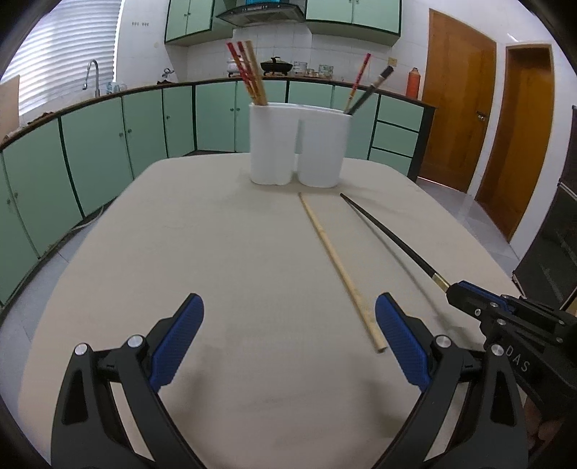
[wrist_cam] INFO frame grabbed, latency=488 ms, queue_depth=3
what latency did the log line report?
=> 488 ms
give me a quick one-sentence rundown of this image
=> A kitchen with green cabinets, where a beige table holds white cups with sticks in them and two more sticks lying loose, seen past a black gripper at the near edge.
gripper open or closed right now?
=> It's open, with its two black fingers spread apart.
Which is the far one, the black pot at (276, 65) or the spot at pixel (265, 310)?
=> The black pot at (276, 65)
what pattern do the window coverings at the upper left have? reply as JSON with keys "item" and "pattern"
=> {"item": "window blinds", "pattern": "horizontal slats"}
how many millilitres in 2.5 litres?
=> 2.5 litres is 2500 millilitres.
